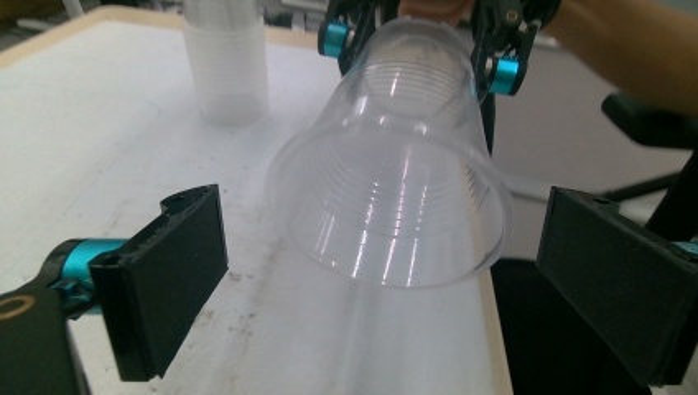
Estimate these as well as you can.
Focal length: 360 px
### Depth estimate for point (649, 336), please.
6.6 cm

### Please report how much more distance separates the camera from point (565, 145) than from point (188, 270).
148.4 cm

### the depth at point (15, 180)?
27.6 cm

### In this image, is point (553, 30) over 60 cm away from the camera?
no

### Identify whichever of point (544, 167) and point (601, 226) lies farther from the camera.
point (544, 167)

